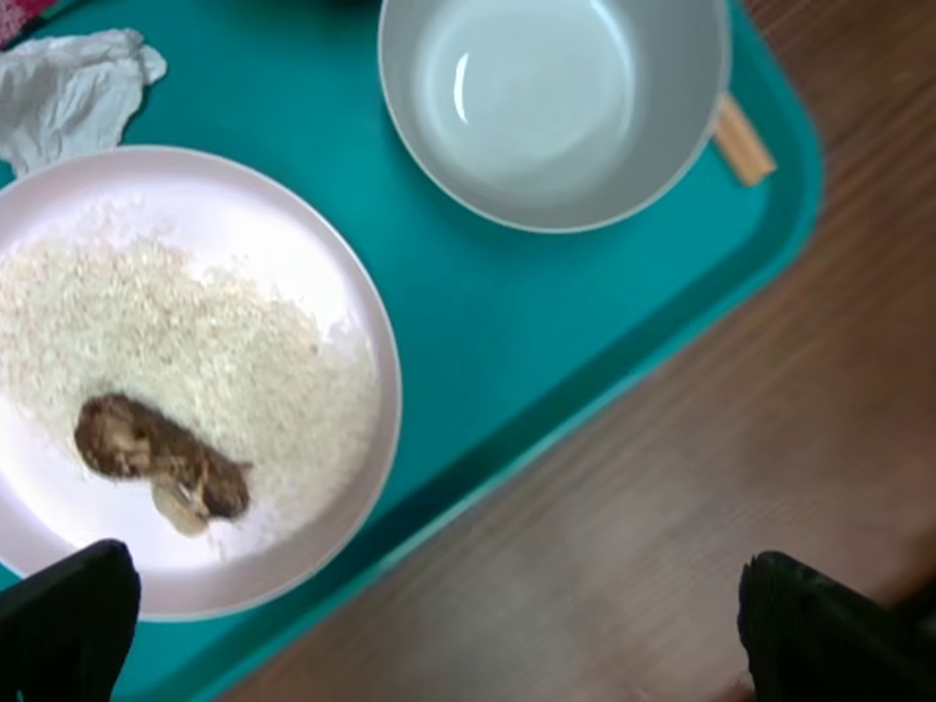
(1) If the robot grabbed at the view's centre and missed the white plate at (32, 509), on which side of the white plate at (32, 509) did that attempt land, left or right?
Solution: Right
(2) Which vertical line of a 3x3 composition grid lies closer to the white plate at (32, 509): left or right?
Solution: Left
